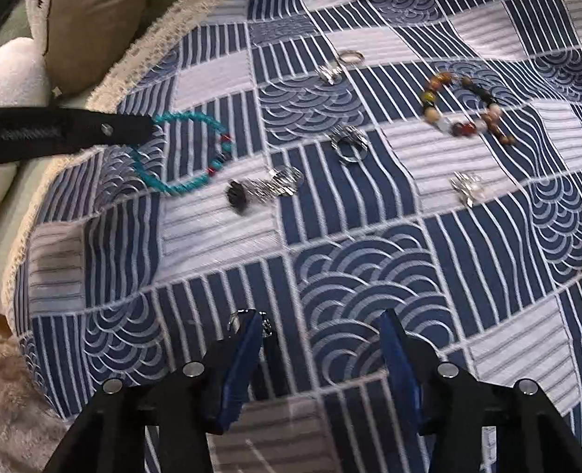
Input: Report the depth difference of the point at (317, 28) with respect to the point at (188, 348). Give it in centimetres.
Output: 10.5 centimeters
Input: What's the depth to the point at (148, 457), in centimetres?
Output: 11.7 centimeters
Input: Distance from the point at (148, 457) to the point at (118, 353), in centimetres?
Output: 6.7 centimeters
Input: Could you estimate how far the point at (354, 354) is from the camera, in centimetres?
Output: 12.6 centimeters
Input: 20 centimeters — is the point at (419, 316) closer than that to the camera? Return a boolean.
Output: true
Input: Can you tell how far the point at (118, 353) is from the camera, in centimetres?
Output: 14.4 centimeters
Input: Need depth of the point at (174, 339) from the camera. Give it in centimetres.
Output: 14.2 centimeters
